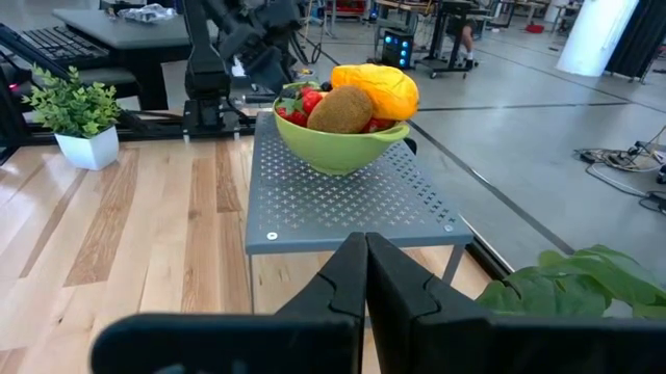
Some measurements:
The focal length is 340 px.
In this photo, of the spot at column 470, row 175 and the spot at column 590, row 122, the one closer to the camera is the spot at column 470, row 175.
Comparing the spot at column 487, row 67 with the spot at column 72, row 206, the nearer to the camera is the spot at column 72, row 206.
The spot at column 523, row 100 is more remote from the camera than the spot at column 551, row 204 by 2.06 meters.
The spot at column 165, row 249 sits 0.47 meters from the camera.
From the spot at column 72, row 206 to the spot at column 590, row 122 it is 4.78 meters.
